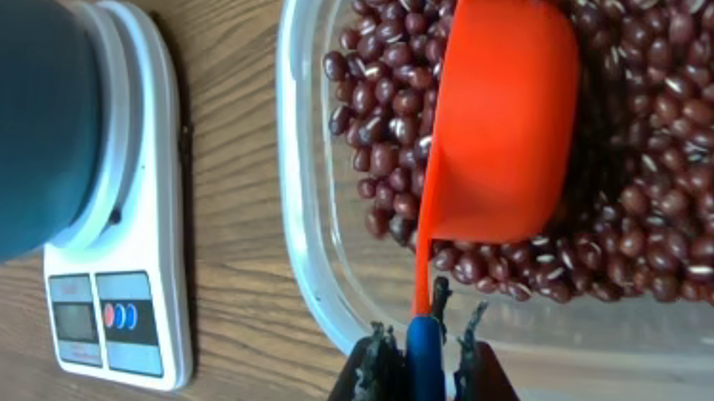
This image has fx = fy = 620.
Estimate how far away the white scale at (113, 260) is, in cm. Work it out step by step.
Physical size ≈ 21.1 cm
Edges: (102, 2), (121, 380)
Size in the image = √((121 - 102)² + (380 - 2)²) = 378 px
Distance from the camera = focal length × physical size / size in the image = 620 × 21.1 / 378 = 34.6 cm
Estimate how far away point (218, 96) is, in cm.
32.2
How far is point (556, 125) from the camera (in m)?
0.132
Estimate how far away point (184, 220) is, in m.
0.337
